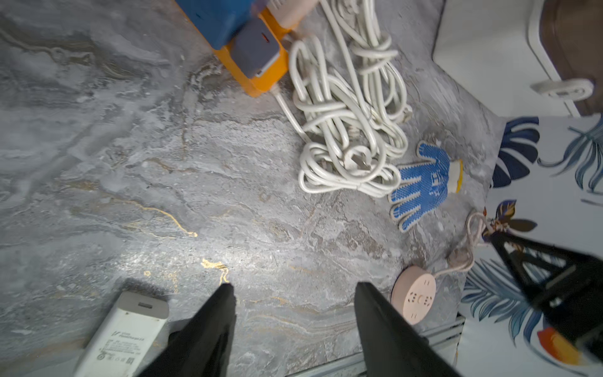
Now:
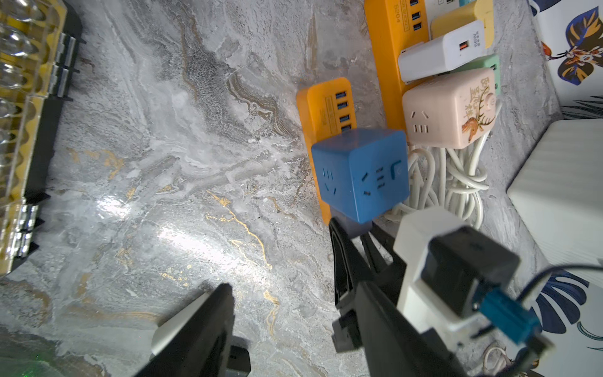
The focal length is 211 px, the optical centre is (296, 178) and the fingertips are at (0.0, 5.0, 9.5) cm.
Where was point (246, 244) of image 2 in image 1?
[149, 222]
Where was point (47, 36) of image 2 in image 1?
out of view
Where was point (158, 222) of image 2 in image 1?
[6, 242]
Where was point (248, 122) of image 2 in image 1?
[63, 76]
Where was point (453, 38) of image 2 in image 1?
out of view
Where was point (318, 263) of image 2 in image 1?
[252, 208]
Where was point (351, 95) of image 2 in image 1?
out of view
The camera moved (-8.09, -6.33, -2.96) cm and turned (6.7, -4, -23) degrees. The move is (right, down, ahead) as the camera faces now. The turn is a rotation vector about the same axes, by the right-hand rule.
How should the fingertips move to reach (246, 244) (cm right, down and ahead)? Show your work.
Match in image 1: (149, 222)
Lens distortion: small
With the camera's turn undone = (149, 222) rotated by (-6.7, 4, 23) degrees = (158, 188)
Shift in x = 158 - 246 = -88 px
Pixels from centre = 158 - 296 = -138 px
Depth = (focal length * move right - pixels from centre * move ahead) / shift = (211 * (-8.09) - (-138) * (-2.96)) / (-88) = (-1706.99 - 408.48) / (-88) = -2115.47 / (-88) = 24.0 cm
Right of the camera ≈ -5.7 cm
Down from the camera ≈ 7.1 cm
Offset = (right, down, depth) - fingertips = (-5.7, 7.1, 24.0) - (0.0, 5.0, 9.5) = (-5.7, 2.1, 14.5) cm
Would closing now pinch that exact spot? no
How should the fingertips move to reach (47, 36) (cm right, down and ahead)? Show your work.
Match in image 1: out of view, so can't triangulate
Depth by eye ≈ 13.5 cm
Right of the camera ≈ -16.0 cm
Down from the camera ≈ -8.5 cm
Offset = (right, down, depth) - fingertips = (-16.0, -8.5, 13.5) - (0.0, 5.0, 9.5) = (-16.0, -13.5, 4.0) cm
Would closing now pinch that exact spot? no
